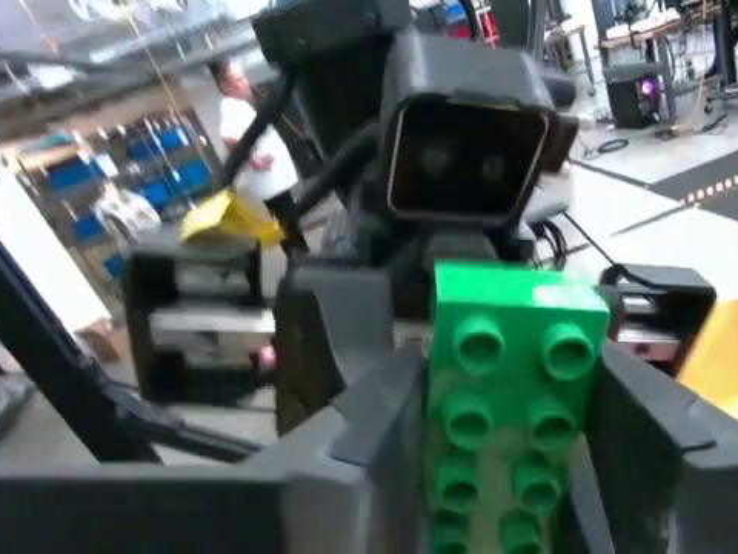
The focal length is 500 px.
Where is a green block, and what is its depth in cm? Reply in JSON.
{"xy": [514, 383], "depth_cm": 8.7}
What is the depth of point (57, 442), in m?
2.841
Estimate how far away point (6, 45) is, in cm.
376.4
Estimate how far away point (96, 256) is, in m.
4.246
